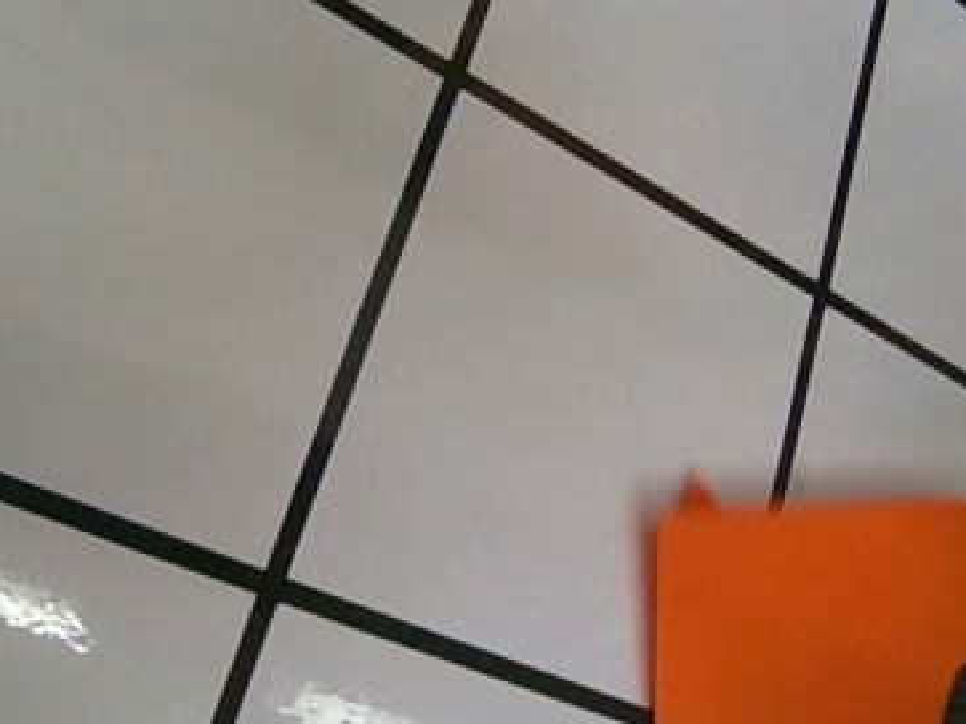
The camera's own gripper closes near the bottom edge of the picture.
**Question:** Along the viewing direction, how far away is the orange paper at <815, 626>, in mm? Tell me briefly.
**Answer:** Around 220 millimeters.

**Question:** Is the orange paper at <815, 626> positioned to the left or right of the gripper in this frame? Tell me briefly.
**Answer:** The answer is right.

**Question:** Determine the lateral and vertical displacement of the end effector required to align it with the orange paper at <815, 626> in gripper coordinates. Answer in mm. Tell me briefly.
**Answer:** It's 81 millimeters to the right and 82 millimeters down.

